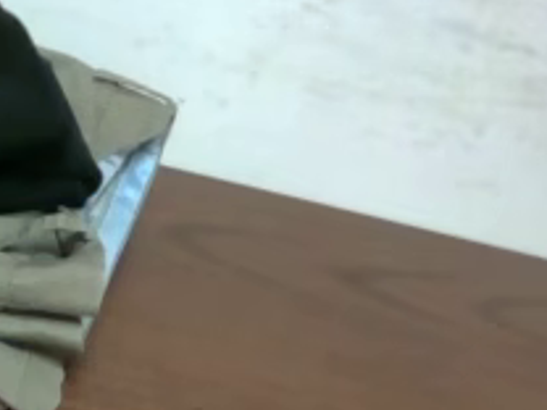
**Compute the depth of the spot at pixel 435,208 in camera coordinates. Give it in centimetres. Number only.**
65.2

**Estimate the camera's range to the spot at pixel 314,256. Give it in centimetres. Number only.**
56.5

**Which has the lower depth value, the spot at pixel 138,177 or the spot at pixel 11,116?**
spot at pixel 11,116

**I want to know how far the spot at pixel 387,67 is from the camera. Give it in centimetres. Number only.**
60.3

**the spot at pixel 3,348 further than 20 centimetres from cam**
yes

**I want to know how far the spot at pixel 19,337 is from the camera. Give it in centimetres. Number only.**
32.5

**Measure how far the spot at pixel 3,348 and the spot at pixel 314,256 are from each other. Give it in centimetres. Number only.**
27.5

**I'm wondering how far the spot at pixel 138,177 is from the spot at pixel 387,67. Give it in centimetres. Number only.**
22.5

